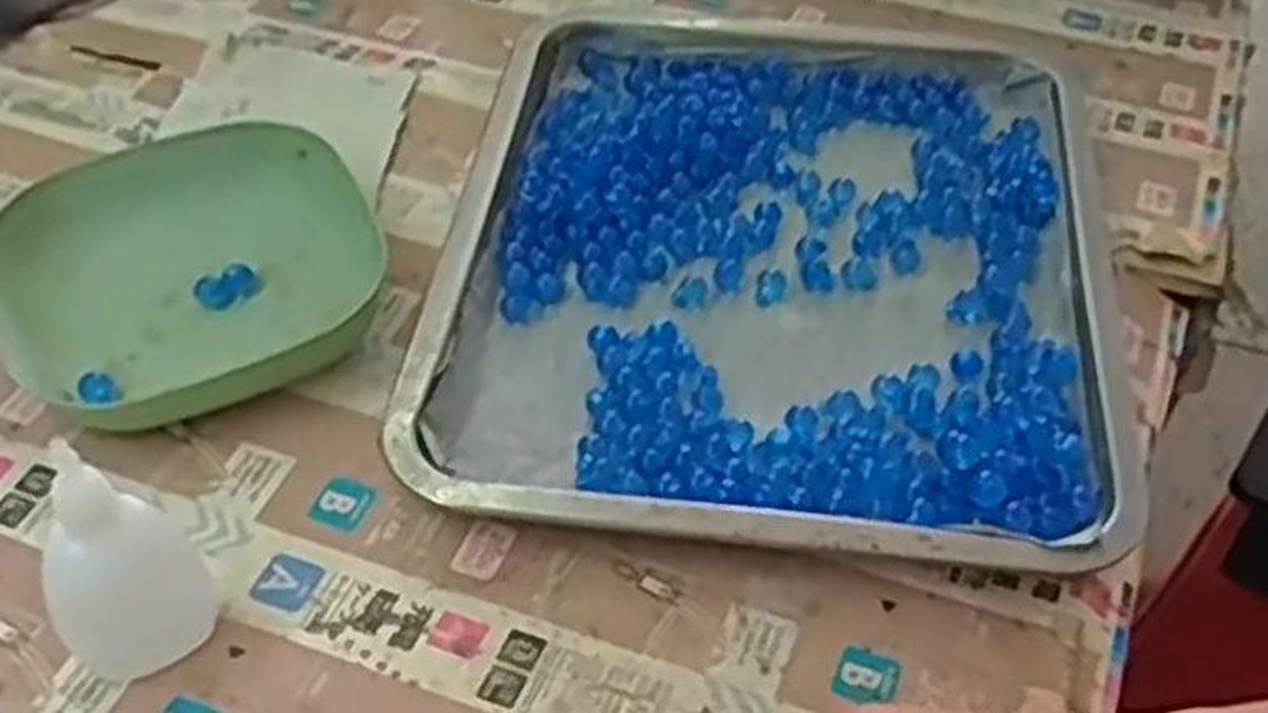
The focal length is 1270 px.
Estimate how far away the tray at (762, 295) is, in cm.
52.6
